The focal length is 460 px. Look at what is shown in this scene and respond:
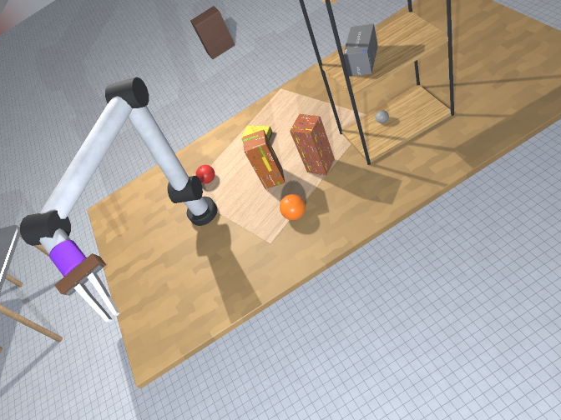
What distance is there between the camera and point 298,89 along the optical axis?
71.03 inches

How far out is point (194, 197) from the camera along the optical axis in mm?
1443

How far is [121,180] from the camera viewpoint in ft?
9.201

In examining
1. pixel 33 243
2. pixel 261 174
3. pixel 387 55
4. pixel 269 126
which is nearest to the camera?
pixel 33 243

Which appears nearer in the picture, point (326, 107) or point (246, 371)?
point (326, 107)

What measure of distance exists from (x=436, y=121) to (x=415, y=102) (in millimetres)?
114

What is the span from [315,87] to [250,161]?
1.684ft

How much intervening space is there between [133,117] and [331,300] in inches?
43.94

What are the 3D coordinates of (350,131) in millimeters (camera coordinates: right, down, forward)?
(234, -266, 1573)

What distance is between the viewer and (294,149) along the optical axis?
5.338 feet

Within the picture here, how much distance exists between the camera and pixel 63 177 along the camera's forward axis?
1130 millimetres

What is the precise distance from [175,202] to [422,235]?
1065mm

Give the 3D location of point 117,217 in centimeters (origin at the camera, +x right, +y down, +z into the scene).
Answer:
(-61.7, 3.0, 171.6)

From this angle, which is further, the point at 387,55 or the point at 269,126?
the point at 269,126

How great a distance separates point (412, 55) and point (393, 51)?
60 millimetres

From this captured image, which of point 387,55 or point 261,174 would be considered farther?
point 261,174

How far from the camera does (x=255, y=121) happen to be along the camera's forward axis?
177.8cm

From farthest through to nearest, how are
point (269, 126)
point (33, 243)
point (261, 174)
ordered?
point (269, 126) → point (261, 174) → point (33, 243)

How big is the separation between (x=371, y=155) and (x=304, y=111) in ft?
1.203

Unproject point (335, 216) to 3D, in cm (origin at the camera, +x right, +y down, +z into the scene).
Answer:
(16.5, 1.9, 141.5)

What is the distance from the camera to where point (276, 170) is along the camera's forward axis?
1.497m

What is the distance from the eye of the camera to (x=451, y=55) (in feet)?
4.298

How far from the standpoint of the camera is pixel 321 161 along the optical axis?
146.1cm
